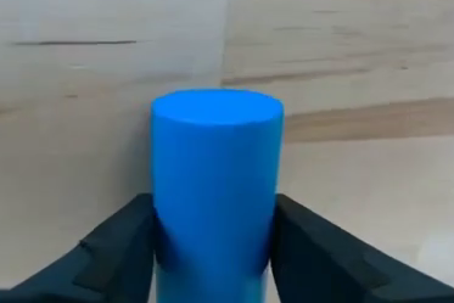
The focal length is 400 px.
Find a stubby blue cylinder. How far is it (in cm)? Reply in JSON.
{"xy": [217, 125], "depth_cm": 8.1}
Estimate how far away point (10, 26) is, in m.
0.088
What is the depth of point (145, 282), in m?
0.089
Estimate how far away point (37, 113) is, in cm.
9.6
